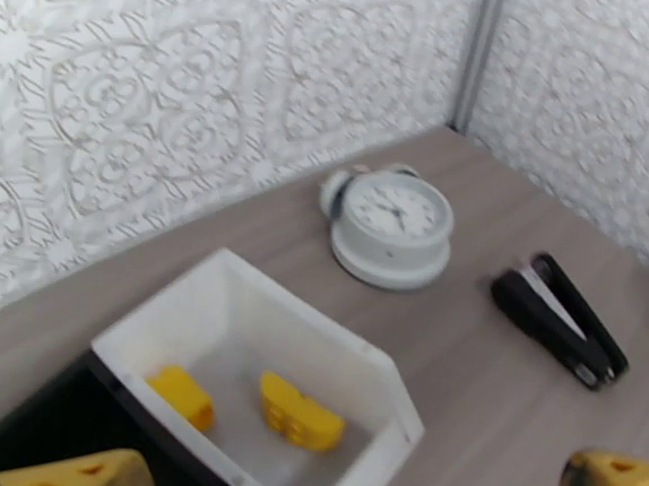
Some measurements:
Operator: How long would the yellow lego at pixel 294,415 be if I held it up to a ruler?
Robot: about 60 millimeters
